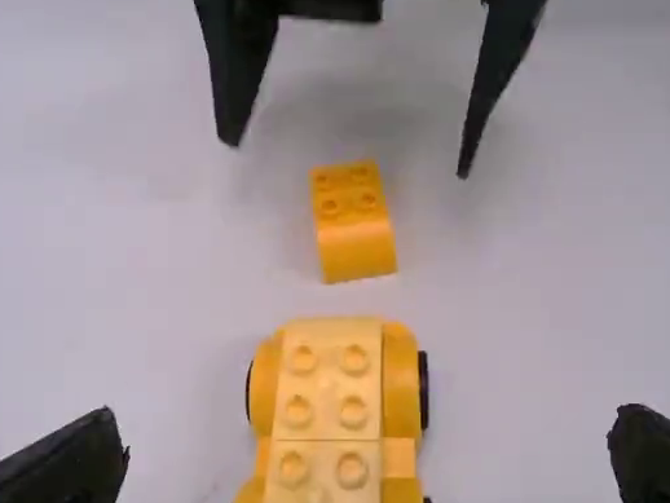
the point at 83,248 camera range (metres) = 0.25
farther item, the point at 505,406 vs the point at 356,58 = point at 356,58
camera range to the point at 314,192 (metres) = 0.23
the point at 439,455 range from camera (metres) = 0.17
